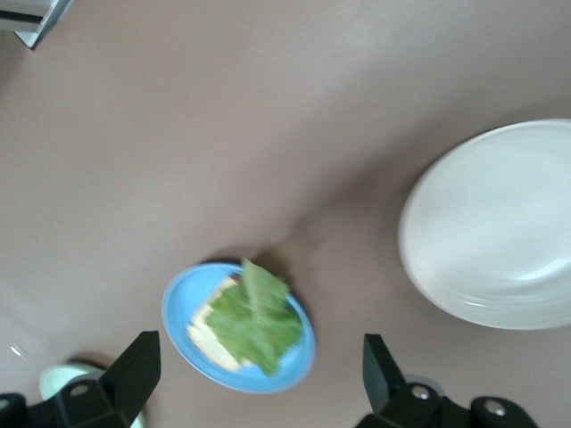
camera to the leaf at 254,322 distance pls
Round it. Use a full sentence.
The photo places the leaf at 254,322 at a depth of 15 inches.
The surface at 483,261 is it farther from camera than the surface at 347,331? (yes/no)
no
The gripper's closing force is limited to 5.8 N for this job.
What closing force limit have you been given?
5.8 N
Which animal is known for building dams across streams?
The beaver.
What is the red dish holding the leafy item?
The dish is blue, not red.
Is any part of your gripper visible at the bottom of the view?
Yes, two black fingers.
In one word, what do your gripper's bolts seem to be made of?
Metal
